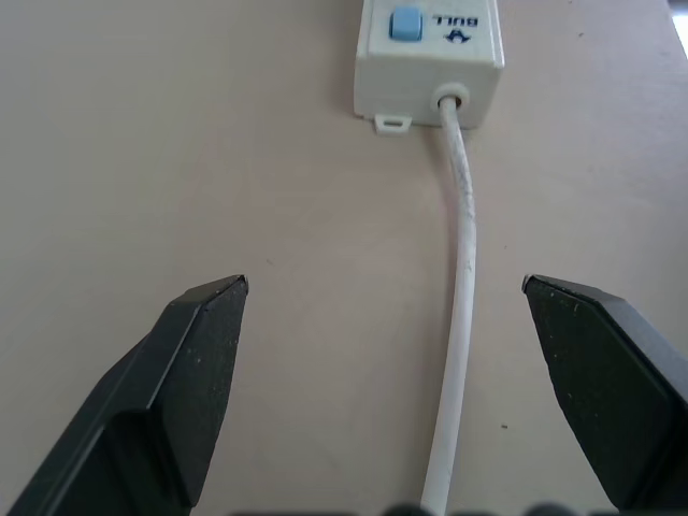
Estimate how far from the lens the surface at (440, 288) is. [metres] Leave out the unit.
0.154
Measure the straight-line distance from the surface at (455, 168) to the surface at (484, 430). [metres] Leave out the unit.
0.097
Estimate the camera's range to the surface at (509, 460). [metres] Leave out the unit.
0.122
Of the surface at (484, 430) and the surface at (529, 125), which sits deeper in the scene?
surface at (529, 125)
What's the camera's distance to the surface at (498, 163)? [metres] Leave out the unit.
0.185
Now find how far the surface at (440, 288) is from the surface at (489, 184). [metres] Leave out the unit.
0.056
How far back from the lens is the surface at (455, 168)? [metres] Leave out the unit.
0.168
